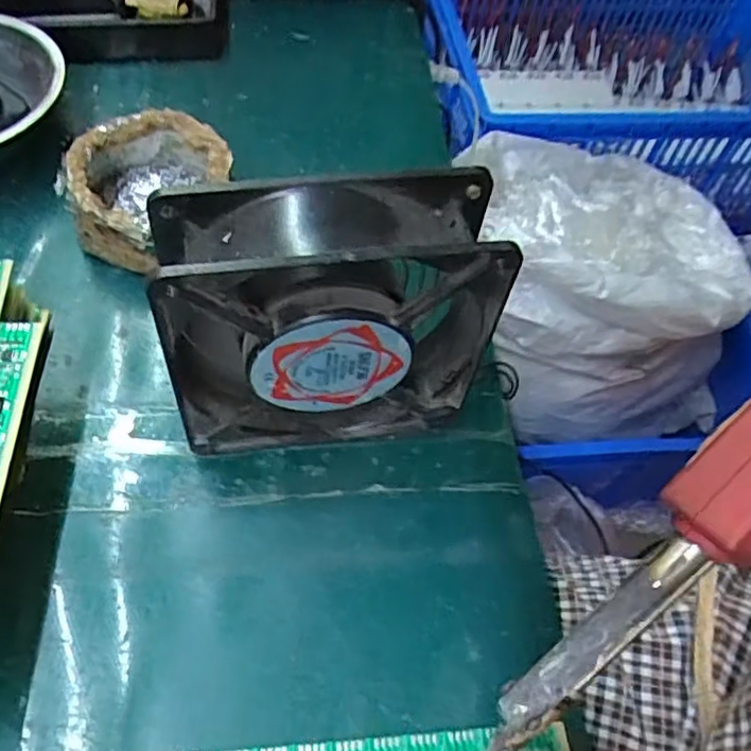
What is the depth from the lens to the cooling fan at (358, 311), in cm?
26.7
